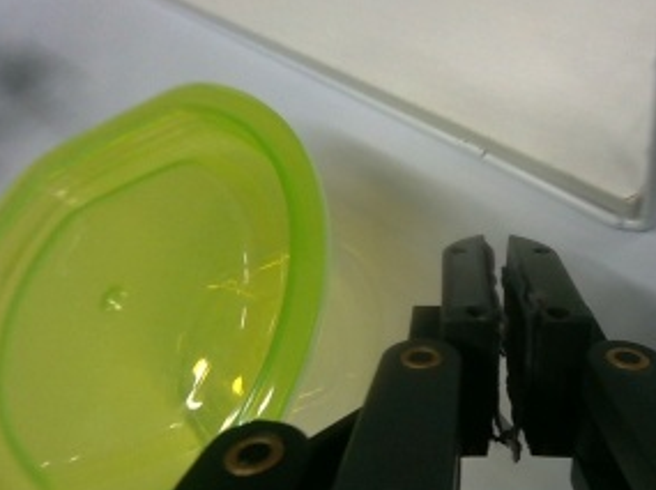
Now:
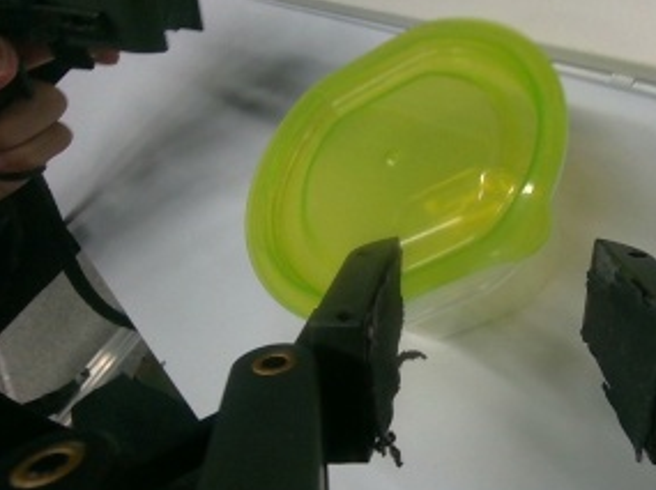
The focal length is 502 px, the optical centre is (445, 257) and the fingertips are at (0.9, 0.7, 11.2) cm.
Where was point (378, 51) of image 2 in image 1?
[123, 119]
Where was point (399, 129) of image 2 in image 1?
[132, 247]
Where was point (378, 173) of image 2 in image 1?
[101, 323]
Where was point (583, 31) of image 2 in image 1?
[426, 79]
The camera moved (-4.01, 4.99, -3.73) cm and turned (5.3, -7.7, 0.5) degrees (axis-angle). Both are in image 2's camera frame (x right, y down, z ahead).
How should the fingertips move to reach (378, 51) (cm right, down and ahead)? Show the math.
In image 1: (123, 119)
Lens distortion: small
Without the rotation = (123, 119) rotated by (-5.3, 7.7, -0.5) degrees = (215, 178)
Shift in x = 215 - 378 = -163 px
Pixels from centre = 215 - 445 = -230 px
Depth = (focal length * move right - pixels from centre * move ahead) / shift = (502 * (-4.01) - (-230) * (-3.73)) / (-163) = (-2013.02 - 857.9) / (-163) = -2870.92 / (-163) = 17.6 cm
Right of the camera = (x - centre x) * depth / focal length = (378 - 445) * 17.6 / 502 = -2.3 cm
Down from the camera = (y - centre y) * depth / focal length = (51 - 257) * 17.6 / 502 = -7.2 cm
From the fingertips = (right, down, depth) - fingertips = (-2.3, -7.2, 17.6) - (0.9, 0.7, 11.2) = (-3.2, -7.9, 6.4) cm
Between the fingers? no
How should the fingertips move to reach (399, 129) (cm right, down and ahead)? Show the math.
In image 1: (132, 247)
Lens distortion: small
Without the rotation = (132, 247) rotated by (-5.3, 7.7, -0.5) degrees = (218, 295)
Shift in x = 218 - 399 = -181 px
Pixels from centre = 218 - 445 = -227 px
Depth = (focal length * move right - pixels from centre * move ahead) / shift = (502 * (-4.01) - (-227) * (-3.73)) / (-181) = (-2013.02 - 846.71) / (-181) = -2859.73 / (-181) = 15.8 cm
Right of the camera = (x - centre x) * depth / focal length = (399 - 445) * 15.8 / 502 = -1.4 cm
Down from the camera = (y - centre y) * depth / focal length = (129 - 257) * 15.8 / 502 = -4.0 cm
From the fingertips = (right, down, depth) - fingertips = (-1.4, -4.0, 15.8) - (0.9, 0.7, 11.2) = (-2.3, -4.7, 4.6) cm
Between the fingers? no
